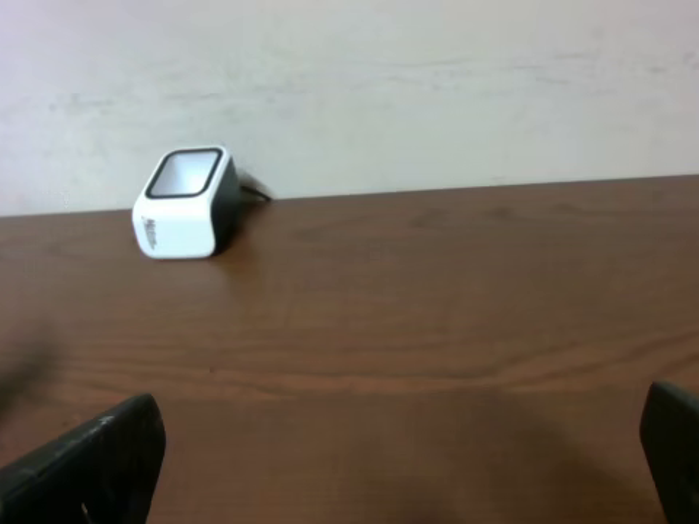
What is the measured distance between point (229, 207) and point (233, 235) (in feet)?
0.11

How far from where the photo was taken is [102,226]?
24.90 inches

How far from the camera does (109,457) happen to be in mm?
75

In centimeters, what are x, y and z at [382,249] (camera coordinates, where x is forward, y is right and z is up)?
(48.1, 3.4, 1.3)

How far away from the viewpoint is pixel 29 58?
57.5 cm

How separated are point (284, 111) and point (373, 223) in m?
0.17

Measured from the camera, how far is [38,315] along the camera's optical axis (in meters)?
0.47

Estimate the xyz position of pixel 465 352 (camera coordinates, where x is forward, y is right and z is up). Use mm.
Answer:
(334, 84, -65)

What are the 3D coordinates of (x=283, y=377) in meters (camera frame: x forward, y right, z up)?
(0.342, -0.046, -0.082)

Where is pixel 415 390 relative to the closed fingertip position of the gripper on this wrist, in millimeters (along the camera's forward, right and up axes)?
(216, 36, -51)

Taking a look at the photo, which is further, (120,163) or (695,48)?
(120,163)

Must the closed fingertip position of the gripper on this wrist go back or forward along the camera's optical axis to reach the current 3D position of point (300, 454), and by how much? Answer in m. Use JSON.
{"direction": "forward", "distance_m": 0.188}

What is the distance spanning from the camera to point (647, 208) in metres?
0.48

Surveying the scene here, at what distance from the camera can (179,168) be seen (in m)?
0.53

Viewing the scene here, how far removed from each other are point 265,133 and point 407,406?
39.9 centimetres

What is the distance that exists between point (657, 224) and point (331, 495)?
1.332 feet

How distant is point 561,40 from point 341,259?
332mm

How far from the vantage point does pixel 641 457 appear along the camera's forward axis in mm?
242

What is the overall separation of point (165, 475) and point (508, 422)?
0.20 metres

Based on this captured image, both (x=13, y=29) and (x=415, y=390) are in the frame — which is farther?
(x=13, y=29)

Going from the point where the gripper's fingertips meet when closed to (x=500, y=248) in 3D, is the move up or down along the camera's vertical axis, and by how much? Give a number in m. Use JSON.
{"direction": "up", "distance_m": 0.048}

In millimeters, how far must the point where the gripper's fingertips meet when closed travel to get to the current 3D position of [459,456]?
192

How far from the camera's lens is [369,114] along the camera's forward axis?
552mm

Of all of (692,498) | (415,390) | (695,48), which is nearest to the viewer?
(692,498)

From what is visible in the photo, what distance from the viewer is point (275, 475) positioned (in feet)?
0.90

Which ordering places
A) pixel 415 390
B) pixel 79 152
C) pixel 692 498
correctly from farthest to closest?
1. pixel 79 152
2. pixel 415 390
3. pixel 692 498

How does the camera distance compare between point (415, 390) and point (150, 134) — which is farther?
point (150, 134)
